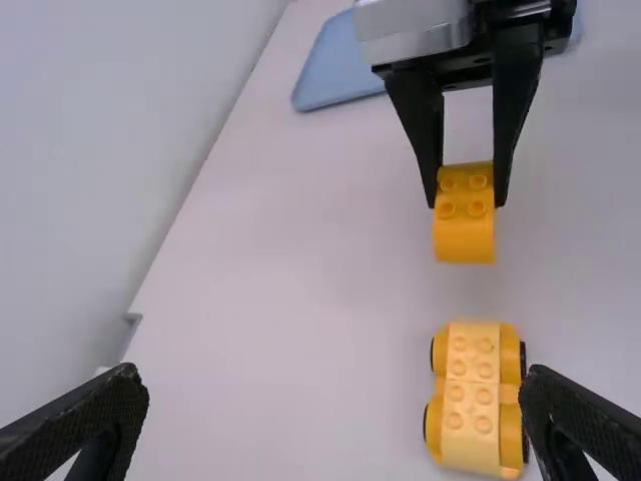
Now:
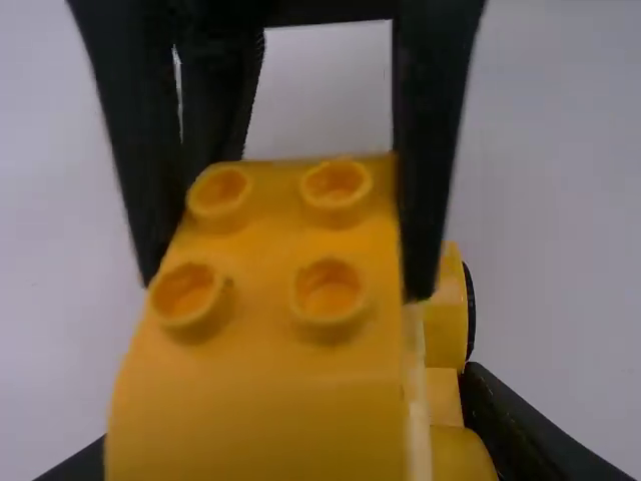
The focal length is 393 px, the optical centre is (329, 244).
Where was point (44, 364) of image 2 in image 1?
[375, 353]
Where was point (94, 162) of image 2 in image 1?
[358, 249]
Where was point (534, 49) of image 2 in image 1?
[622, 156]
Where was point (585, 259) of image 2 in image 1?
[624, 313]
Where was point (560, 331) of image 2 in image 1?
[603, 349]
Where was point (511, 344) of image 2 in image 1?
[578, 353]
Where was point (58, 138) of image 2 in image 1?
[333, 232]
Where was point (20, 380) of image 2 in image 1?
[368, 358]
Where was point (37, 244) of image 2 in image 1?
[348, 297]
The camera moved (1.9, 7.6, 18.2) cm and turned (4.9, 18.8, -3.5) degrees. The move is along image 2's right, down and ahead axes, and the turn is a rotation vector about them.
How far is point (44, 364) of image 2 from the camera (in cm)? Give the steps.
Match in image 1: (375, 353)
Lens distortion: small
With the camera's turn undone = (375, 353) rotated by (-4.9, -18.8, 3.5) degrees = (236, 392)
Parallax in x = 236 - 44 = 192 px
Pixels from centre = 236 - 329 = -93 px
Depth = (focal length * move right - pixels from centre * move ahead) / parallax = (393 * 1.9 - (-93) * 18.2) / 192 = (746.7 - (-1692.6)) / 192 = 2439.3 / 192 = 12.7 cm
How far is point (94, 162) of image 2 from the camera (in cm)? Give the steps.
Match in image 1: (358, 249)
Lens distortion: small
With the camera's turn undone = (358, 249) rotated by (-4.9, -18.8, 3.5) degrees = (225, 281)
Parallax in x = 225 - 94 = 131 px
Pixels from centre = 225 - 329 = -104 px
Depth = (focal length * move right - pixels from centre * move ahead) / parallax = (393 * 1.9 - (-104) * 18.2) / 131 = (746.7 - (-1892.8)) / 131 = 2639.5 / 131 = 20.1 cm
